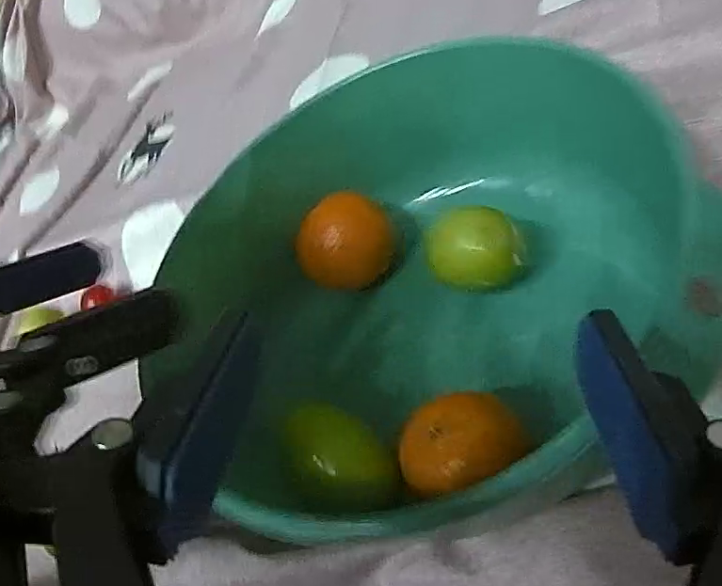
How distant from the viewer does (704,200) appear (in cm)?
13.1

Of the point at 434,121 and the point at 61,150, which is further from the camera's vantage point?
the point at 61,150

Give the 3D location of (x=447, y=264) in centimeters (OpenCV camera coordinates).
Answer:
(3.5, -1.1, 23.2)

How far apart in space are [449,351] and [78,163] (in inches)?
20.03

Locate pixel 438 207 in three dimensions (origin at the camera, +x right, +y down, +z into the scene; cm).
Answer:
(3.7, -4.1, 27.6)

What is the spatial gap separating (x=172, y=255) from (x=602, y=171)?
7.22 inches

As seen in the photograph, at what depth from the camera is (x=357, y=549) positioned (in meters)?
0.191

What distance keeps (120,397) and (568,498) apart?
25.7 centimetres

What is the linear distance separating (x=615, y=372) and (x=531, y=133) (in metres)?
0.169

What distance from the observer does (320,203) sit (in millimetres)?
264

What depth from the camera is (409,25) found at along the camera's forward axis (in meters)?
0.417

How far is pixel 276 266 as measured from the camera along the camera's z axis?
0.279 meters

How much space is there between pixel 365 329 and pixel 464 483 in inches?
4.19

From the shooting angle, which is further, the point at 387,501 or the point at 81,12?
the point at 81,12

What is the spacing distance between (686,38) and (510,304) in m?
0.190

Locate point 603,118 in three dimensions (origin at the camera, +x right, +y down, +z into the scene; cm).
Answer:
(9.1, -6.3, 19.5)

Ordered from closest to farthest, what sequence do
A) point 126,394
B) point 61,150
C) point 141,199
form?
point 126,394, point 141,199, point 61,150

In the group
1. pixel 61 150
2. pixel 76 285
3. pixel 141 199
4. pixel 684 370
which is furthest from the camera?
pixel 61 150

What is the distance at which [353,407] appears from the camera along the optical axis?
240mm

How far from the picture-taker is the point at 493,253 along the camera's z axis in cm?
22.3

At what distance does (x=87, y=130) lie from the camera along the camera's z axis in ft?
2.038

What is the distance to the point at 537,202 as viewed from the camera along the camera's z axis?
0.816ft
